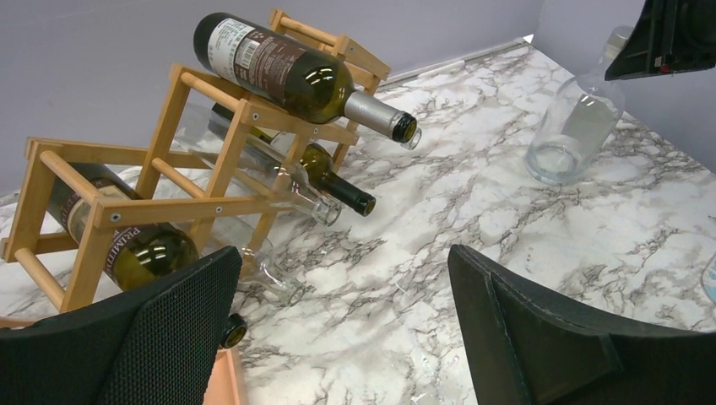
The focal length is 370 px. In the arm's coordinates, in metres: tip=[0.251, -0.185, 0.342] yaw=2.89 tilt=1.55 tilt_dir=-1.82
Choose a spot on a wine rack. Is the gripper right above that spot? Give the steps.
Wine rack: pixel (51, 153)
Spot straight below the gripper: below the image
Offset right in the image ≈ -0.269 m
Offset up in the image ≈ 0.164 m
Image right, in the arm's axes = (cos(yaw), sin(yaw)) = (cos(2.89), sin(2.89)) = (-0.969, 0.249)
Image up, in the arm's axes = (-sin(yaw), cos(yaw)) = (-0.249, -0.969)
Move = offset right × image right + offset up × image up = -0.269 × (-0.969, 0.249) + 0.164 × (-0.249, -0.969) = (0.220, -0.226) m
Goal = tip + move = (0.251, -0.185) + (0.220, -0.226) = (0.471, -0.411) m
Distance to move = √(0.220² + (-0.226)²) = 0.315 m
Lined up (within 0.02 m)? 0.315 ≥ 0.02, so no
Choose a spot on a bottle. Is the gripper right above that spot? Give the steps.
Bottle: pixel (282, 69)
Spot straight below the gripper: below the image
Offset right in the image ≈ -0.070 m
Offset up in the image ≈ 0.259 m
Image right, in the arm's axes = (cos(yaw), sin(yaw)) = (cos(2.89), sin(2.89)) = (-0.969, 0.249)
Image up, in the arm's axes = (-sin(yaw), cos(yaw)) = (-0.249, -0.969)
Move = offset right × image right + offset up × image up = -0.070 × (-0.969, 0.249) + 0.259 × (-0.249, -0.969) = (0.003, -0.268) m
Goal = tip + move = (0.251, -0.185) + (0.003, -0.268) = (0.254, -0.453) m
Distance to move = √(0.003² + (-0.268)²) = 0.268 m
Lined up (within 0.02 m)? 0.268 ≥ 0.02, so no
